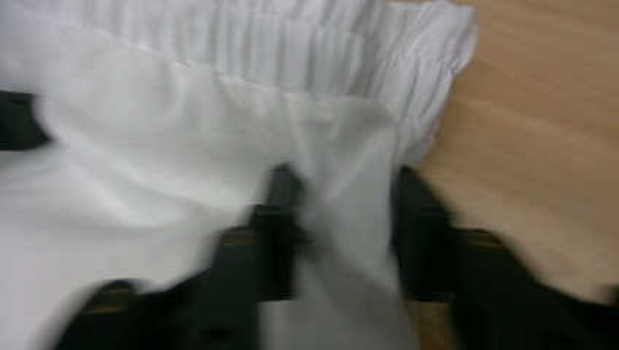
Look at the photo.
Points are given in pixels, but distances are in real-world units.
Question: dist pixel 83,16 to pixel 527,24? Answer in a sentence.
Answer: In the real scene, pixel 83,16 and pixel 527,24 are separated by 0.209 m, point to point.

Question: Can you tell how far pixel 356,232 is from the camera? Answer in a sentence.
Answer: The camera is separated from pixel 356,232 by 0.089 m.

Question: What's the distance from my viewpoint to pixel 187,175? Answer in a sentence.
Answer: In camera coordinates, pixel 187,175 has a depth of 0.104 m.

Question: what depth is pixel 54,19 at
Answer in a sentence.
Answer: From the lens, pixel 54,19 is about 0.159 m away.

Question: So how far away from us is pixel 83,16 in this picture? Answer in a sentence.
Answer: Relative to the camera, pixel 83,16 sits at a depth of 0.155 m.

